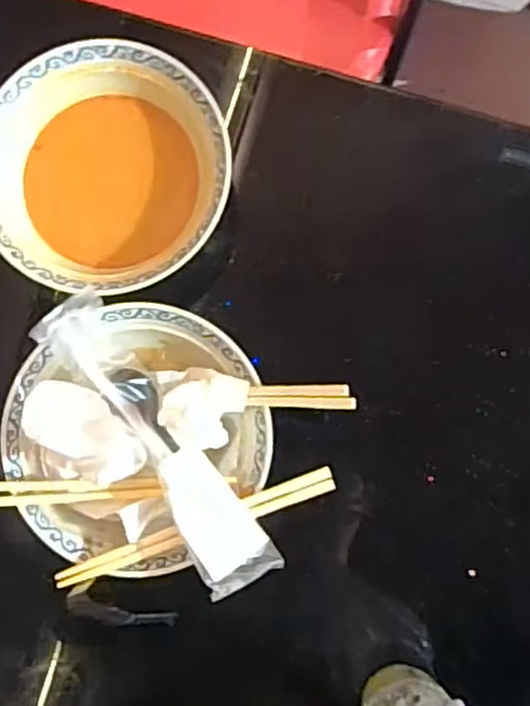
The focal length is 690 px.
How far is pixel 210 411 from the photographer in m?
0.475

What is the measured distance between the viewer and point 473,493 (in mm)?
570

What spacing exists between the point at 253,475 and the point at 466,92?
1.297 metres

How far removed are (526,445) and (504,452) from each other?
0.018m

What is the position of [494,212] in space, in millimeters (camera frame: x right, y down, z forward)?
(189, -116, 573)

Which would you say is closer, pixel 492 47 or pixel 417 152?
pixel 417 152

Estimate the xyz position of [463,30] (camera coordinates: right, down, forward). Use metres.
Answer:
(0.422, -0.685, 1.475)

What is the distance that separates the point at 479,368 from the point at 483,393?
2.1 cm

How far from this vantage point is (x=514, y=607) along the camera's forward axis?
22.06 inches

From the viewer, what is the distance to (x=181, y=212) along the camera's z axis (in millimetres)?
522

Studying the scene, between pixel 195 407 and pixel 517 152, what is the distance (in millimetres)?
333

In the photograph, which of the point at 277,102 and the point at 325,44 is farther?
the point at 325,44

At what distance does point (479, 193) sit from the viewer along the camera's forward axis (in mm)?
572

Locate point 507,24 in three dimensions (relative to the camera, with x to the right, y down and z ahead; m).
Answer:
(0.490, -0.665, 1.406)

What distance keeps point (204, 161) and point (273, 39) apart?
0.515 meters

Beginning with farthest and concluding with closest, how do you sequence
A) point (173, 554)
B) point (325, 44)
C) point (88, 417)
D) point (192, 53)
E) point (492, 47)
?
point (492, 47) → point (325, 44) → point (192, 53) → point (173, 554) → point (88, 417)

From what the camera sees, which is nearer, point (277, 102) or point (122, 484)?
point (122, 484)

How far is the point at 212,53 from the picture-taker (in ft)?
2.060

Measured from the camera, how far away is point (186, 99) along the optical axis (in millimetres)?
502

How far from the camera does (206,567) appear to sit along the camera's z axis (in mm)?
438

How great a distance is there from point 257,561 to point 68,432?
0.486 feet

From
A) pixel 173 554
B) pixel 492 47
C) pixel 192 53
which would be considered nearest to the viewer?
pixel 173 554

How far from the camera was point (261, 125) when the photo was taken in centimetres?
58.4
